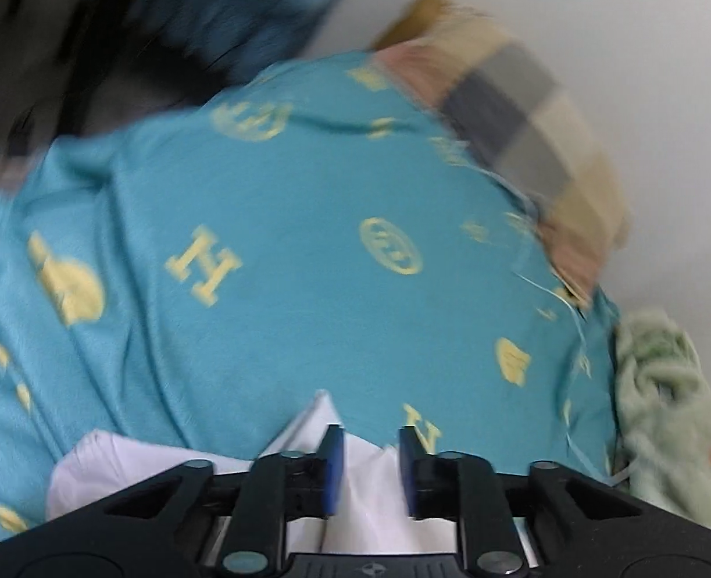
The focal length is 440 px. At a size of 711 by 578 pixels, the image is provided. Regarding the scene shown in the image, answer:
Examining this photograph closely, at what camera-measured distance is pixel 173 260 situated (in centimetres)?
26.4

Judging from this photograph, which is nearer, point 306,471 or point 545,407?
point 306,471

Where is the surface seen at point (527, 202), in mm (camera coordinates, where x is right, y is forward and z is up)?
(357, 852, 189)

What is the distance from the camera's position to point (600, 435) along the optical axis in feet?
1.95

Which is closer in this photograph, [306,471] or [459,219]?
[306,471]

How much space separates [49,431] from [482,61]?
0.97m

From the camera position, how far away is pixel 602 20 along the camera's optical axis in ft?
2.77

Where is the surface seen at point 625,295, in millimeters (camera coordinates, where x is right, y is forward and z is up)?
(929, 1289, -2)

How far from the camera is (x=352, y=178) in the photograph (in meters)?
0.47

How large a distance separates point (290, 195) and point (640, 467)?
59.8 cm

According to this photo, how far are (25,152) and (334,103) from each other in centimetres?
55.5

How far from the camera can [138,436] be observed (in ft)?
0.59

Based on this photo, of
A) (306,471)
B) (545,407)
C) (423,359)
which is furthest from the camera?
(545,407)

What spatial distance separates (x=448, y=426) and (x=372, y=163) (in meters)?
0.33

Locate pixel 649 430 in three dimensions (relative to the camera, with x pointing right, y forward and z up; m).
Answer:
(0.476, 0.555, -0.217)

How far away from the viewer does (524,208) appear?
85.0cm

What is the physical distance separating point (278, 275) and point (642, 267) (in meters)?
1.34

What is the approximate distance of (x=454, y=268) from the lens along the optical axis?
51.4cm

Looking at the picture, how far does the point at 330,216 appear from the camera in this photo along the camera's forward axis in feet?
1.33

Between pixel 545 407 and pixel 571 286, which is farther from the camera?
pixel 571 286

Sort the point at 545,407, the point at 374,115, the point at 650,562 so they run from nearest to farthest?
1. the point at 650,562
2. the point at 545,407
3. the point at 374,115

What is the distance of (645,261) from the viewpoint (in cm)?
120.0

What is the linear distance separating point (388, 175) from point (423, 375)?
10.64 inches
